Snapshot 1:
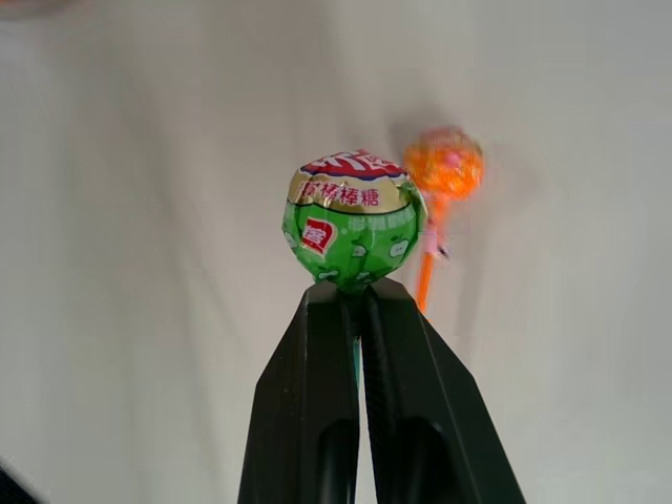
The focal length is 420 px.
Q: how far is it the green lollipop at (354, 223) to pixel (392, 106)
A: 10.2 cm
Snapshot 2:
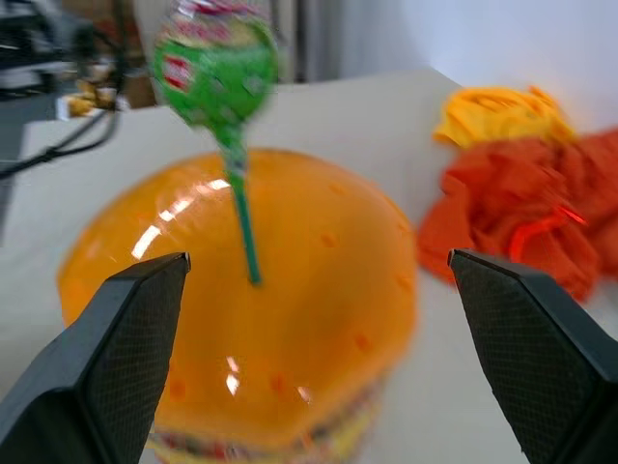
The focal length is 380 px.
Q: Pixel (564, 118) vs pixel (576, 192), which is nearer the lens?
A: pixel (576, 192)
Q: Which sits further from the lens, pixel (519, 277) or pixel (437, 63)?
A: pixel (437, 63)
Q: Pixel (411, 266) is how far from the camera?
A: 16.3 cm
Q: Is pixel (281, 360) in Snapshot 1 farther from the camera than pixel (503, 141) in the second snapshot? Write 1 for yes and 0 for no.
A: 0
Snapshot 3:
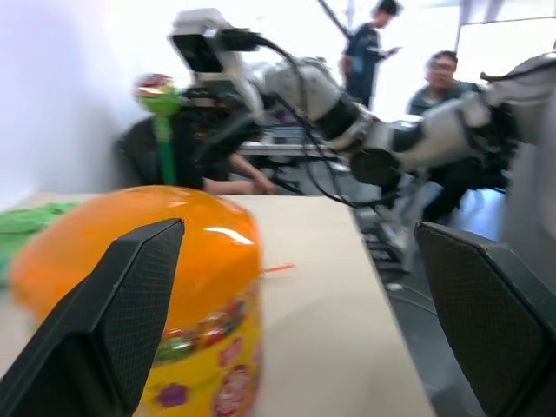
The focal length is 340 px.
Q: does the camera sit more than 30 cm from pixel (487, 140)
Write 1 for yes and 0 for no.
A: 1
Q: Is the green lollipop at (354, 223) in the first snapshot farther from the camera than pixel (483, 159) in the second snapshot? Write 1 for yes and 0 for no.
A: 0
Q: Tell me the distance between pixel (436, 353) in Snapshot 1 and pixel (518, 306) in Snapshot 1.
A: 9.4 cm
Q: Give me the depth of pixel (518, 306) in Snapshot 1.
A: 15.0 cm
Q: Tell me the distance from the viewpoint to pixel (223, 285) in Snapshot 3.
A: 18.7 cm
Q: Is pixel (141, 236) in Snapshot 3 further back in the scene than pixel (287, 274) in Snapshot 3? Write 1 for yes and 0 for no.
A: 0
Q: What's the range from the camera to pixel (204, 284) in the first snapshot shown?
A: 17.5 cm
